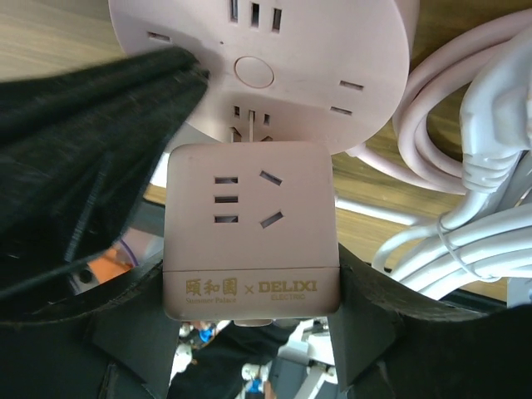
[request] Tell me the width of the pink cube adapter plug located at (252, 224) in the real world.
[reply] 5.8 cm, roughly.
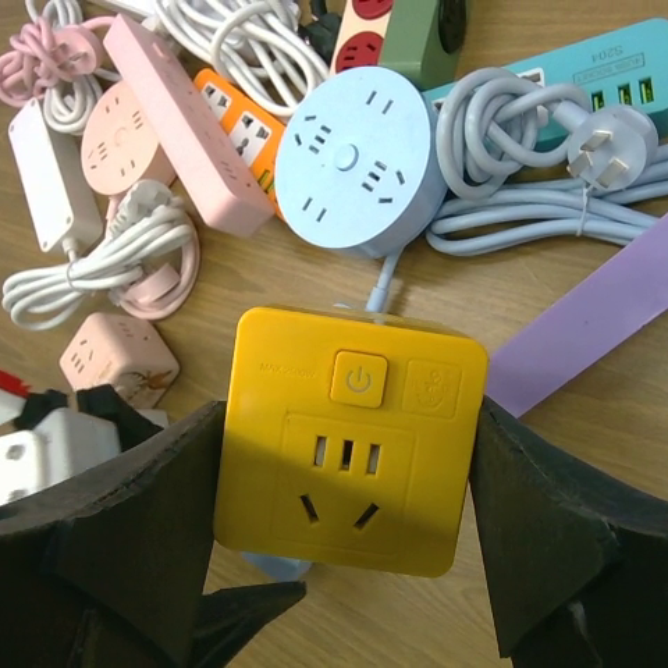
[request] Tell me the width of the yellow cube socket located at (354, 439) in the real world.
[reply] 5.7 cm, roughly.
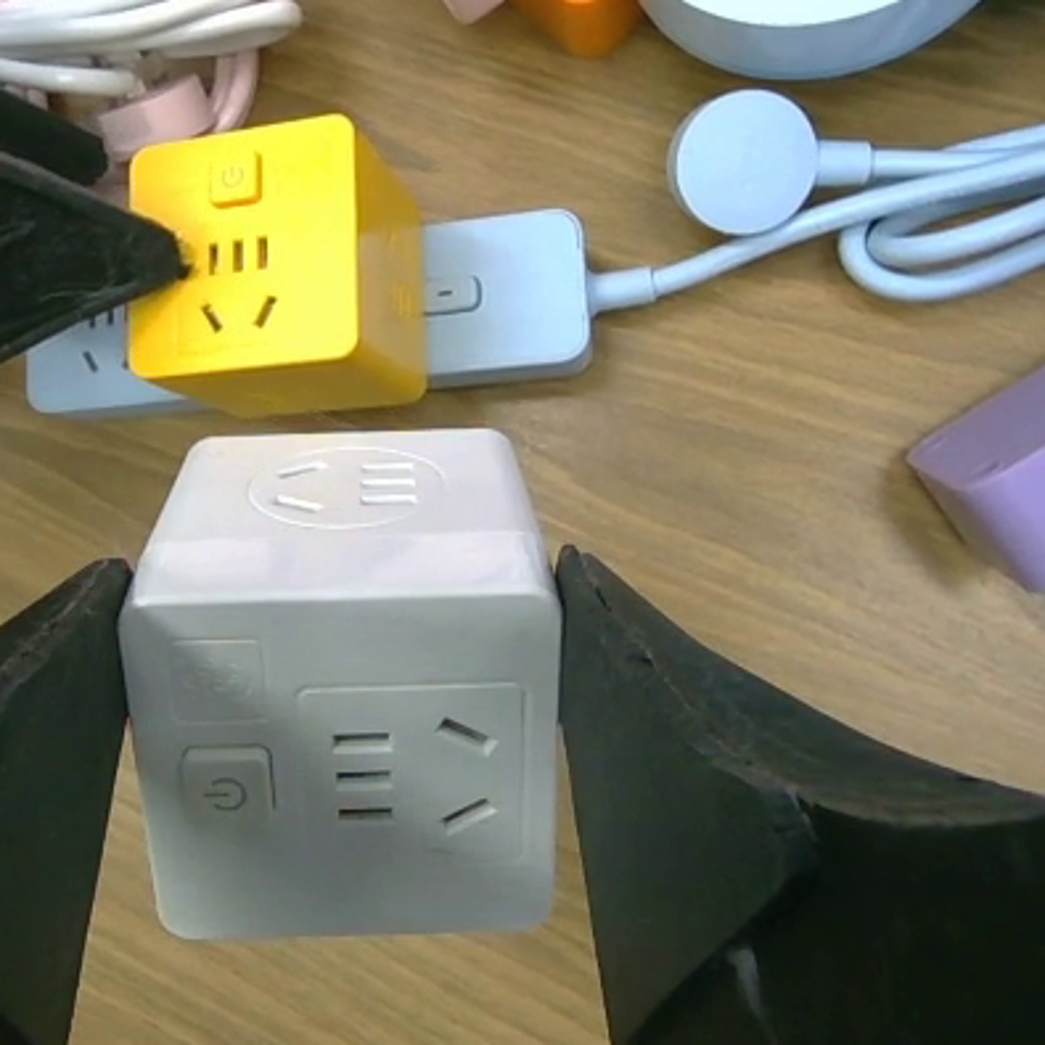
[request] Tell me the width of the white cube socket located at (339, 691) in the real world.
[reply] 5.6 cm, roughly.
